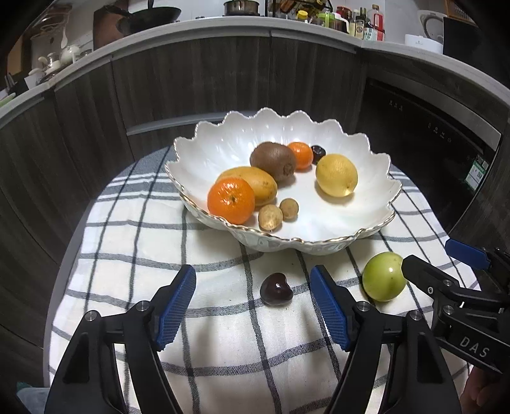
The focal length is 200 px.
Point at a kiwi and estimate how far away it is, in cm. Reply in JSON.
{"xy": [275, 158], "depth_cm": 23.2}
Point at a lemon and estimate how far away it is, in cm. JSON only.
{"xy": [335, 173], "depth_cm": 21.3}
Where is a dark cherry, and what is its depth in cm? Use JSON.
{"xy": [275, 291], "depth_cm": 14.9}
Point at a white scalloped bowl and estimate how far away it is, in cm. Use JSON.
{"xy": [328, 223], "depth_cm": 21.5}
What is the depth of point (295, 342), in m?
0.134
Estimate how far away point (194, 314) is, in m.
0.148
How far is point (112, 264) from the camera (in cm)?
17.5
